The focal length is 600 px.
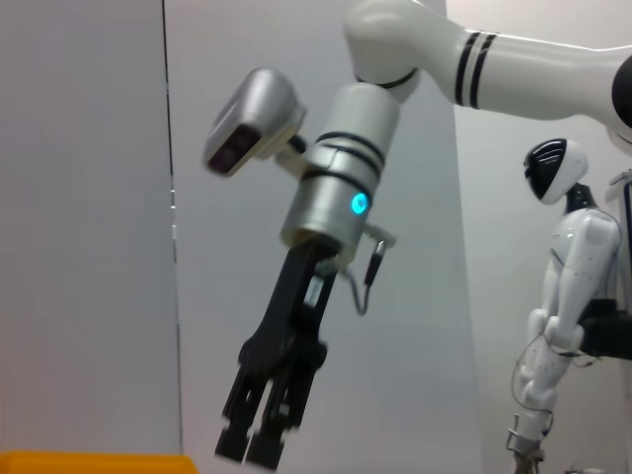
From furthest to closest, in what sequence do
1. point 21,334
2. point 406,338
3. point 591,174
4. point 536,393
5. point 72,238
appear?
point 591,174 > point 536,393 > point 406,338 > point 72,238 > point 21,334

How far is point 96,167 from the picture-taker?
2.361 feet

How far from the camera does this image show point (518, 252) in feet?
7.897

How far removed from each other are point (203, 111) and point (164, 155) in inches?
3.39

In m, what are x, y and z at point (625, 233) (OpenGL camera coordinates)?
(0.967, 0.019, -1.859)

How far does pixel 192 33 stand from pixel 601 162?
78.20 inches

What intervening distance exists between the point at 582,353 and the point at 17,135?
1.706 meters

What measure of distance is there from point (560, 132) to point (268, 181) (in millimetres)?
1941

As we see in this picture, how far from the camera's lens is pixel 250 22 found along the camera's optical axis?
865mm

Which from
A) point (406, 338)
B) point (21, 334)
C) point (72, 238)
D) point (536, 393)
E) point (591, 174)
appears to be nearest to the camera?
point (21, 334)

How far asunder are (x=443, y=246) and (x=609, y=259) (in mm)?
1191

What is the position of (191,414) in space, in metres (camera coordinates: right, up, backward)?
(-0.165, -0.245, -0.849)

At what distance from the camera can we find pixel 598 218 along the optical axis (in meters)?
1.780

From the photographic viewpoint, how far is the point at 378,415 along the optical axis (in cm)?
77.7

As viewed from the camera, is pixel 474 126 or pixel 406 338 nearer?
pixel 406 338

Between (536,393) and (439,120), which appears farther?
(536,393)

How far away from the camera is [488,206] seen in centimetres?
245.2

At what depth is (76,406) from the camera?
0.653 m

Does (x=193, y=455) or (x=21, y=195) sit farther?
(x=193, y=455)

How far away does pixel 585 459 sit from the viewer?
231.4cm

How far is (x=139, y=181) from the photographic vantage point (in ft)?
2.651

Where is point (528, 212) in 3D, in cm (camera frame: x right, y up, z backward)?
(87.4, 10.7, -241.1)

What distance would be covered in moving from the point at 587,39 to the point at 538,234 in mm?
792
